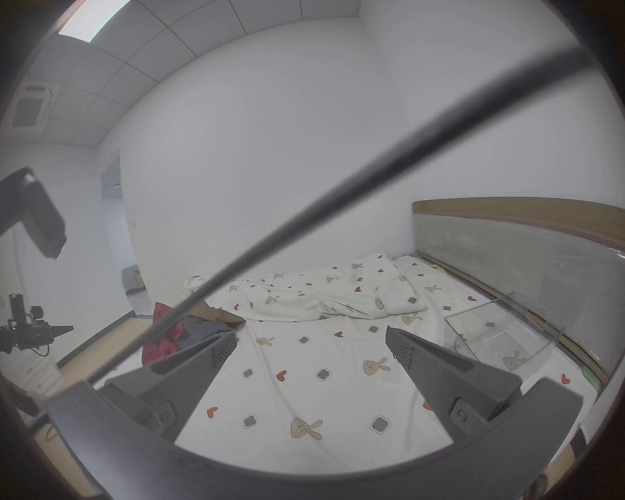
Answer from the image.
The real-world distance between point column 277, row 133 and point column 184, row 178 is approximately 92.1 centimetres.
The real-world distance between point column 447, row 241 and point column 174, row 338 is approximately 148.1 centimetres.
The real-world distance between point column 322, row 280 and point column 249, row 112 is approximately 139.1 centimetres.
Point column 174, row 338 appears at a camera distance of 54.0 centimetres.
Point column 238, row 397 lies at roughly 39.7 centimetres from the camera.
